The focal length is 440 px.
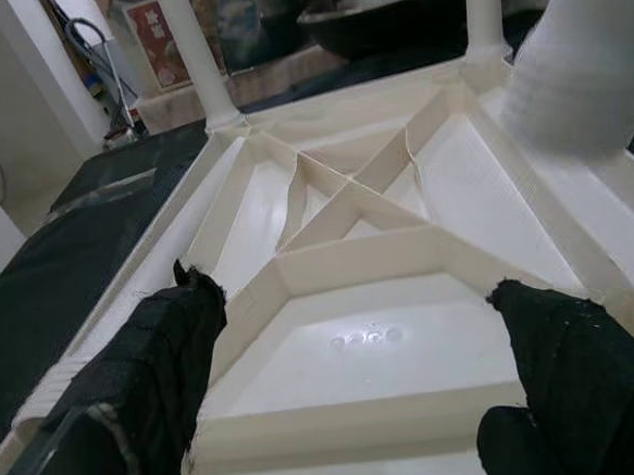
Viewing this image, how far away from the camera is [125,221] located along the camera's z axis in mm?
486

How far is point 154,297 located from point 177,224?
0.938 feet

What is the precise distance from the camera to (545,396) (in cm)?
8.1

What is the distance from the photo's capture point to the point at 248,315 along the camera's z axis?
266 millimetres

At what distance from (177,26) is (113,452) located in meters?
0.535

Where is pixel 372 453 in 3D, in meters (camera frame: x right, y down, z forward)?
(0.023, 0.089, 0.183)

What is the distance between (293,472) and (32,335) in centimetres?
27.3

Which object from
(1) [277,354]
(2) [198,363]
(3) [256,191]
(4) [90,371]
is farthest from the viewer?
(3) [256,191]

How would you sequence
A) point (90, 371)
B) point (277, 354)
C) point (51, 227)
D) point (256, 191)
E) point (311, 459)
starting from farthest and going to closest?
point (51, 227) → point (256, 191) → point (277, 354) → point (311, 459) → point (90, 371)

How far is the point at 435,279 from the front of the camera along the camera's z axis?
0.852 feet

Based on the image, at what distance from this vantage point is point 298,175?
388mm

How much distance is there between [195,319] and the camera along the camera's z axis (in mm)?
88

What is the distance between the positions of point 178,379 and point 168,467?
0.045ft

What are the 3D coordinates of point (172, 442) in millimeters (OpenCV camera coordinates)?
(-24, 34, 75)

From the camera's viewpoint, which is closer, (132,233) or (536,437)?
(536,437)

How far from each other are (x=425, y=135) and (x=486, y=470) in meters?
0.347

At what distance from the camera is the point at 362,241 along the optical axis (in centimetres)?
26.7

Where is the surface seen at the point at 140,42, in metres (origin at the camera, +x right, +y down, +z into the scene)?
(-0.386, -0.427, 0.980)

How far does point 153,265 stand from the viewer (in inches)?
12.24

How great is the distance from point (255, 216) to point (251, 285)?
0.429 feet

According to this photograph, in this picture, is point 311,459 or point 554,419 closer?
point 554,419

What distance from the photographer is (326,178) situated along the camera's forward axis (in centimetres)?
36.9

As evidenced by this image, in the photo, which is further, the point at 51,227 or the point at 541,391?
the point at 51,227
